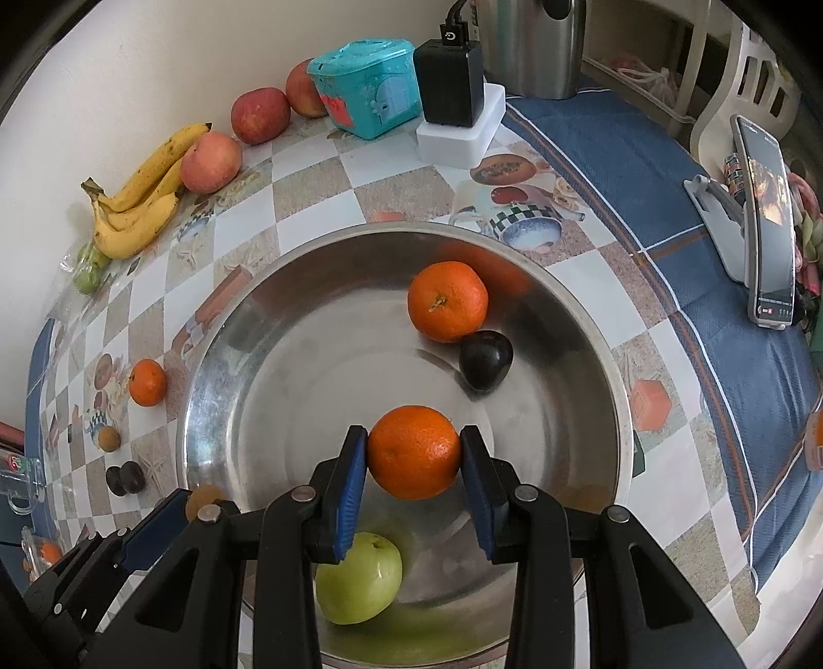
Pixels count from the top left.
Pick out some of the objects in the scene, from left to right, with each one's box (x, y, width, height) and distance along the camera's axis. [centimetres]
1. large metal bowl: [177, 223, 455, 443]; 18.1 cm
2. red apple: [181, 131, 61, 64]; 22.6 cm
3. red apple: [230, 87, 61, 58]; 24.3 cm
4. green apple: [315, 532, 87, 93]; 10.5 cm
5. dark purple plum: [458, 330, 55, 62]; 13.9 cm

